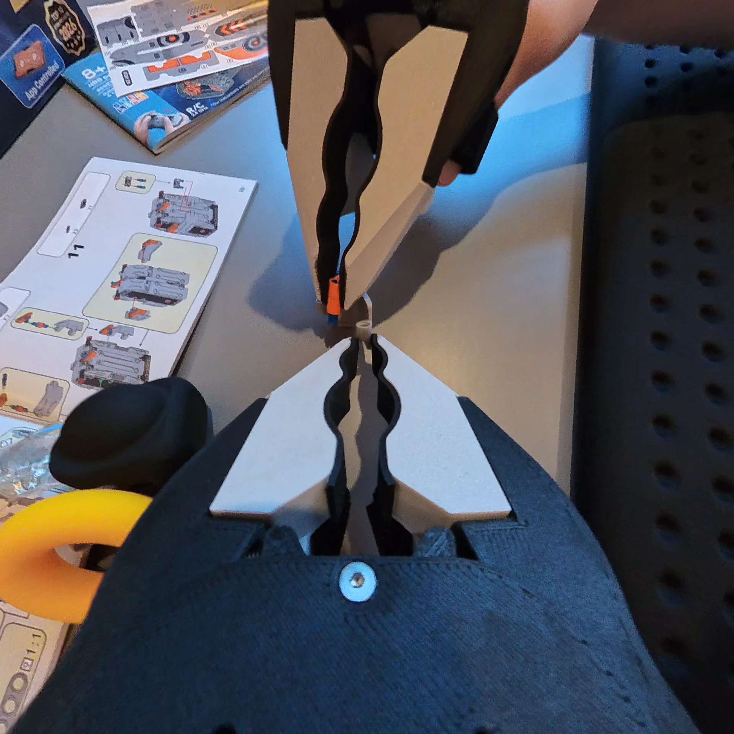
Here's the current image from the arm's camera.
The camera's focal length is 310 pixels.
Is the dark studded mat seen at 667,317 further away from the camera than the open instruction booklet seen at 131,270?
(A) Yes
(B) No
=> (B) No
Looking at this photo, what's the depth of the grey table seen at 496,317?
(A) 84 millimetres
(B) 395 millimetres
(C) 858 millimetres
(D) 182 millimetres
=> (D) 182 millimetres
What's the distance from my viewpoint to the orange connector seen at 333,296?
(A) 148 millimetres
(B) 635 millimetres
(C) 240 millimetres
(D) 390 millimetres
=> (A) 148 millimetres
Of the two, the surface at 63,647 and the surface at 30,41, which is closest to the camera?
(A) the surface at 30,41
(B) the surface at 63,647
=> (B) the surface at 63,647
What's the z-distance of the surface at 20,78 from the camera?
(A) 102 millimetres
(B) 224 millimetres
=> (B) 224 millimetres
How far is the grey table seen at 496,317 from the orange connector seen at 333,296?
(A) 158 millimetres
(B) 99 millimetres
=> (B) 99 millimetres
